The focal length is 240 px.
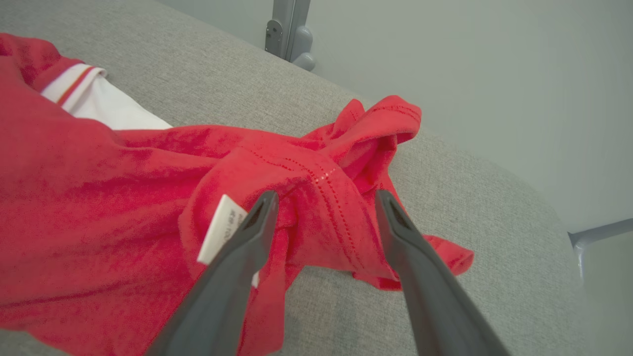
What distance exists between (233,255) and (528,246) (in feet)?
0.972

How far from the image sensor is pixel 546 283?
0.742ft

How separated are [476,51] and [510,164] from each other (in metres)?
0.312

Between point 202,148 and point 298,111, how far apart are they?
0.329 feet

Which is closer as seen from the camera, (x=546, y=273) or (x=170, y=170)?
(x=170, y=170)

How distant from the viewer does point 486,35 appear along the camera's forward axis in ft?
1.359

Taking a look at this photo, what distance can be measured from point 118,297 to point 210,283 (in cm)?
9.3

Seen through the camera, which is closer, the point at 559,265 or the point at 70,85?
the point at 70,85

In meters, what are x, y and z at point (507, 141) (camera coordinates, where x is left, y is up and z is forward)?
(-0.441, 0.082, 0.554)

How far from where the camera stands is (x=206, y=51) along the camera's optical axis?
234 mm

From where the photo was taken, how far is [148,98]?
184 mm

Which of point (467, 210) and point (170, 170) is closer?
point (170, 170)

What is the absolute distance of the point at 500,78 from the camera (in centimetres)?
45.9

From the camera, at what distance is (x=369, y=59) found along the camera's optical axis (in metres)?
0.520

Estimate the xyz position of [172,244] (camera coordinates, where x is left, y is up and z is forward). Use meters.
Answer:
(0.076, -0.036, 0.128)

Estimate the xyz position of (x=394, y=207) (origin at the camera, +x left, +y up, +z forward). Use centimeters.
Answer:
(-3.0, -1.2, 9.3)

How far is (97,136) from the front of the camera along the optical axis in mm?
125

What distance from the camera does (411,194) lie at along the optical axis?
0.219 m

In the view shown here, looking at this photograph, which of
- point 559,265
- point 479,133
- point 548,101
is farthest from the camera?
point 479,133

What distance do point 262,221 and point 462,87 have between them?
55.9cm

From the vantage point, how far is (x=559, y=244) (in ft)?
0.873

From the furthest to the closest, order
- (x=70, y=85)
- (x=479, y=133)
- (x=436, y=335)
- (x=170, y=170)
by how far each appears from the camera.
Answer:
1. (x=479, y=133)
2. (x=70, y=85)
3. (x=170, y=170)
4. (x=436, y=335)

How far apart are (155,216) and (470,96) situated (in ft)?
1.927
